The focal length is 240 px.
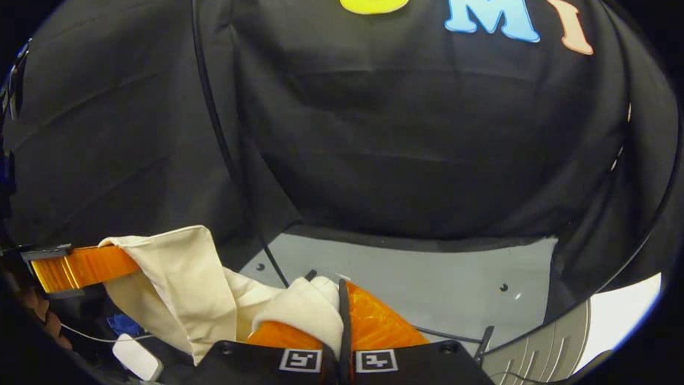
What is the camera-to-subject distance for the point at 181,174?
84.3 centimetres

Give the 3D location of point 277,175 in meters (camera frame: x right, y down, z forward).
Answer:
(-0.308, -0.091, 1.102)

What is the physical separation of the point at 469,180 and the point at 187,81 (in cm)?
126.4

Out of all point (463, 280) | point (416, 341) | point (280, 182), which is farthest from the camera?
point (280, 182)

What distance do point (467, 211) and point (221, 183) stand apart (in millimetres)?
1113

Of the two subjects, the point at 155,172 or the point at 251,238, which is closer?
the point at 155,172

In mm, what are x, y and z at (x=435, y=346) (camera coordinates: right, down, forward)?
(36, 67, 68)

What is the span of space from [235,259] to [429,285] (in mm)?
969

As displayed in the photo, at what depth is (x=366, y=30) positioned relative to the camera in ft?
2.14

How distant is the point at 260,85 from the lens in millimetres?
867

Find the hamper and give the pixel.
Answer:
(546, 363)

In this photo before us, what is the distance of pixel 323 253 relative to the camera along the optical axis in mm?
1082

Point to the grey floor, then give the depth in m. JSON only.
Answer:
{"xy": [424, 285], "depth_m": 0.867}

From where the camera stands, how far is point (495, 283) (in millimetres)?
785

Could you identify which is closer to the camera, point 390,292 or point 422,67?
point 422,67

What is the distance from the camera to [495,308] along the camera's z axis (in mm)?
683

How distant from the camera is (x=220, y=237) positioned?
1.05m

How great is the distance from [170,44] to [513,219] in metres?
1.76

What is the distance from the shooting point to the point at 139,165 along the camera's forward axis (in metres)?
0.68
